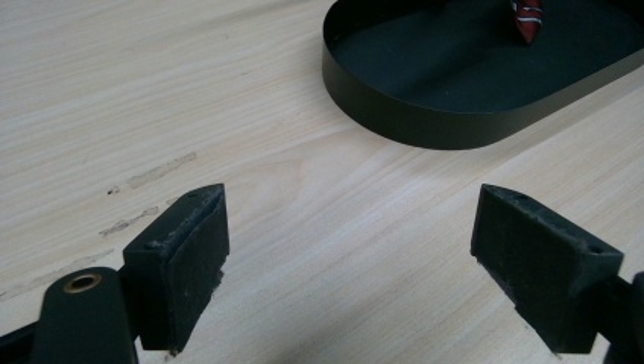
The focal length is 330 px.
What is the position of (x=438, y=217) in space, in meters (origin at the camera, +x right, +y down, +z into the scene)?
(0.062, 0.019, 0.177)

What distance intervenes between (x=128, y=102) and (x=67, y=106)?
0.132 ft

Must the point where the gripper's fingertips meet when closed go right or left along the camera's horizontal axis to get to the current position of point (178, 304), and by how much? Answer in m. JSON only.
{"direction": "left", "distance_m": 0.039}

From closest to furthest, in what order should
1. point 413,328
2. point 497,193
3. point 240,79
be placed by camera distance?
point 497,193 → point 413,328 → point 240,79

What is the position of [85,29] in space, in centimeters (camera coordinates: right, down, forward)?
(-19.9, -12.9, 27.5)

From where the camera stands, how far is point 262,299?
15.2 cm

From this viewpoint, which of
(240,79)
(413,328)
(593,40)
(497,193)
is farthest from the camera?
(593,40)

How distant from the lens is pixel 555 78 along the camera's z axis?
241mm

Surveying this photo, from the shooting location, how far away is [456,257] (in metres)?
0.164

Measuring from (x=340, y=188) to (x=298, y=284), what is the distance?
5.8 centimetres

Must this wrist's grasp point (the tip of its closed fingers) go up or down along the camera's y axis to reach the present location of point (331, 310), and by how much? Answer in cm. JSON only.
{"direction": "down", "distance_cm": 5.1}

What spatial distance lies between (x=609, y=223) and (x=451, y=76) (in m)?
0.133

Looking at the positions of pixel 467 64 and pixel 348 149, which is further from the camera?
pixel 467 64

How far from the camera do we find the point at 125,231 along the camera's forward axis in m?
0.171

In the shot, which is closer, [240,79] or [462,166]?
[462,166]

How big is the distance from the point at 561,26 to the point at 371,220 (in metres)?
0.257

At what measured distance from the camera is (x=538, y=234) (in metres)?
0.075

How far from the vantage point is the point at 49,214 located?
17.6 cm

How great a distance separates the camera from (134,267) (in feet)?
0.208

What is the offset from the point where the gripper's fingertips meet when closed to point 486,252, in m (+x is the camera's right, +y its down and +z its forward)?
(0.037, 0.012, -0.021)

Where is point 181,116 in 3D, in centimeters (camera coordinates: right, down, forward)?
(-9.3, -4.4, 21.8)

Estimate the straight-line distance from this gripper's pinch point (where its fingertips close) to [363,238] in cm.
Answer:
6.1

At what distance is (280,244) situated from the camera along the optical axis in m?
0.167

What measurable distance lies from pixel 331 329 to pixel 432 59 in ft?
0.675

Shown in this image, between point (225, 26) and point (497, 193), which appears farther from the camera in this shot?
point (225, 26)

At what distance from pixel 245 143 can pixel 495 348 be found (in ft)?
0.552

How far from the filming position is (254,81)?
0.238 m
